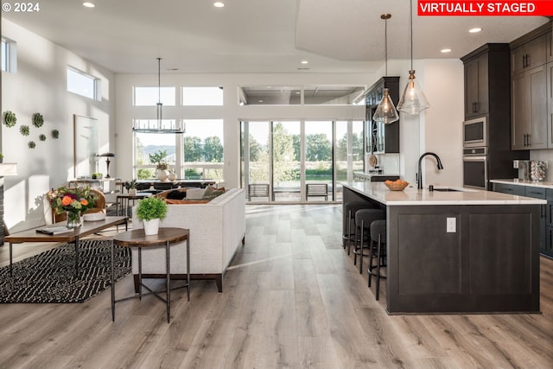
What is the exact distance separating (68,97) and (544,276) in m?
8.34

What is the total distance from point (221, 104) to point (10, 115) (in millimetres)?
5076

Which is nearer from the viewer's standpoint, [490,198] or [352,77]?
[490,198]

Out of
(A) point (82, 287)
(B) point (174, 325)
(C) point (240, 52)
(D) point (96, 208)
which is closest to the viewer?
(B) point (174, 325)

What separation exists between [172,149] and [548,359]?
949cm

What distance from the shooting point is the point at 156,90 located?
10492 mm

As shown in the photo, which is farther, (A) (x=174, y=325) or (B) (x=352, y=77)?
(B) (x=352, y=77)

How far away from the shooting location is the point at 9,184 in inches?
253

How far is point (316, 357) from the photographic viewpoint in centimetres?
232

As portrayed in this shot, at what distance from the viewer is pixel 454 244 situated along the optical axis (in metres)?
3.01

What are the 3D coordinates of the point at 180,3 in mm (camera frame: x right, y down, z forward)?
(-1343, -2529, 5629)

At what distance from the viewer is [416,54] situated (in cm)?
625

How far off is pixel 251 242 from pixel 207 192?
1196mm

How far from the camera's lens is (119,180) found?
9.74 metres

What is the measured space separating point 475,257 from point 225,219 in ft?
6.75

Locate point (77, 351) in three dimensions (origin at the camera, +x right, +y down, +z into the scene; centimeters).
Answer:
(-119, 99, 241)

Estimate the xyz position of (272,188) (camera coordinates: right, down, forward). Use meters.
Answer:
(-0.10, 0.11, 10.73)

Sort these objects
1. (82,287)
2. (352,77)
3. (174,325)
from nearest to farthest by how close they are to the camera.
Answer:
(174,325), (82,287), (352,77)

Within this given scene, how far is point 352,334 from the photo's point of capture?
8.63 feet

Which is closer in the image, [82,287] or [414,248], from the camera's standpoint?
[414,248]

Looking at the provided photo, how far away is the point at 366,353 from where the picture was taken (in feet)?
7.79

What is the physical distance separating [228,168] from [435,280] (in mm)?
7890

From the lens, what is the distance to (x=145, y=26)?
6652 millimetres
